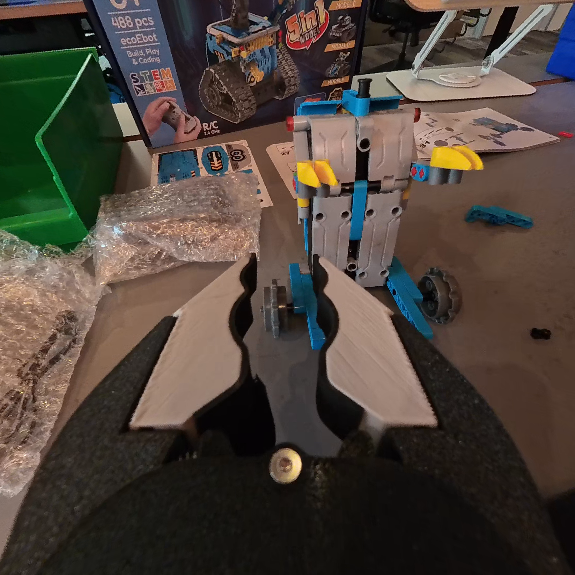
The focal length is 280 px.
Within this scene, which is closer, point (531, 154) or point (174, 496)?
point (174, 496)

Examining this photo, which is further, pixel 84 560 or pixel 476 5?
pixel 476 5

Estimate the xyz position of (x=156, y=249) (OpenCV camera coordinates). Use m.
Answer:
(-0.105, -0.031, 0.226)

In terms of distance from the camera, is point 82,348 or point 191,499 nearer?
point 191,499

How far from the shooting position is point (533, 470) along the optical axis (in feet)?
0.48

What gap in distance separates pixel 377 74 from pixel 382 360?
690 millimetres

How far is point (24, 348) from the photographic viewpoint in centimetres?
17.9

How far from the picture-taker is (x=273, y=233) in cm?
27.4

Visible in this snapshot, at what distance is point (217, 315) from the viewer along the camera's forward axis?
93 mm

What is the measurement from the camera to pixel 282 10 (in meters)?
0.33

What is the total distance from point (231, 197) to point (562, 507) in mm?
281

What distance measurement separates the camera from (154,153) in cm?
38.7

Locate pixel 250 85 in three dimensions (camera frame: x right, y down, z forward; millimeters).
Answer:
(-51, -277, 380)

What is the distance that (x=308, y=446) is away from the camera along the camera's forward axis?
15.8 centimetres

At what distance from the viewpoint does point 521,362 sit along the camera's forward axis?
7.22 inches

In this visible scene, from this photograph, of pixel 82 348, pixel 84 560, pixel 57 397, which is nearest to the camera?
pixel 84 560

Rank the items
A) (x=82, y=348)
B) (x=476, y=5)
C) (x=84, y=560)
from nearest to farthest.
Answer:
(x=84, y=560) < (x=82, y=348) < (x=476, y=5)

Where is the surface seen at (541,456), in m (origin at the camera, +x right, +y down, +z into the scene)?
(0.136, 0.090, 0.151)

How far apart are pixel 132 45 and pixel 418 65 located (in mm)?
482

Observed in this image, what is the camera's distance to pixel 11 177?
359 mm

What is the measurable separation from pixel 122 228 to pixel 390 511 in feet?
0.76

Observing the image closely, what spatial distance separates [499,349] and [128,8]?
1.495 feet

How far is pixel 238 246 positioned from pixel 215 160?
7.86 inches
